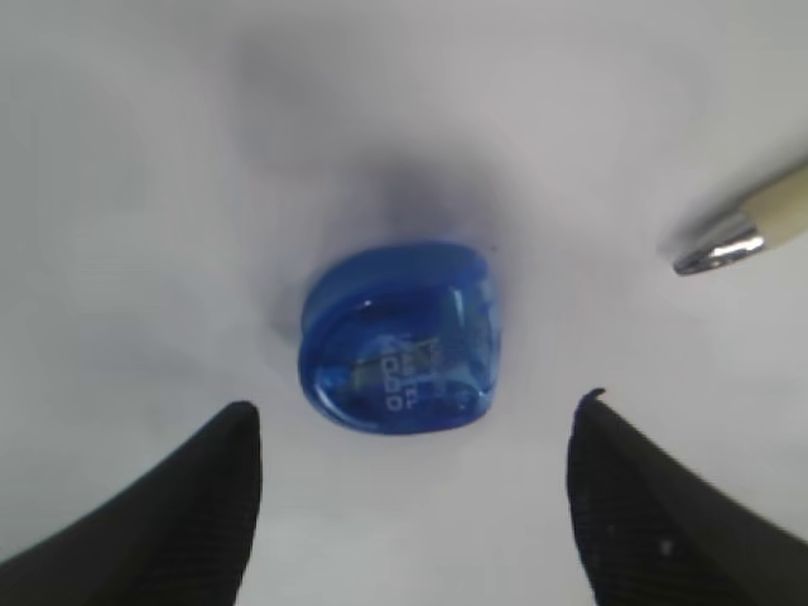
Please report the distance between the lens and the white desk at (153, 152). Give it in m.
Around 0.114 m.

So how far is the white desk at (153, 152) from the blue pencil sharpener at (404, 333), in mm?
I get 57 mm.

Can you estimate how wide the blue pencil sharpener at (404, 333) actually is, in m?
Roughly 0.038 m.

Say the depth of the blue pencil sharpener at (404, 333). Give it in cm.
Roughly 11.4 cm.

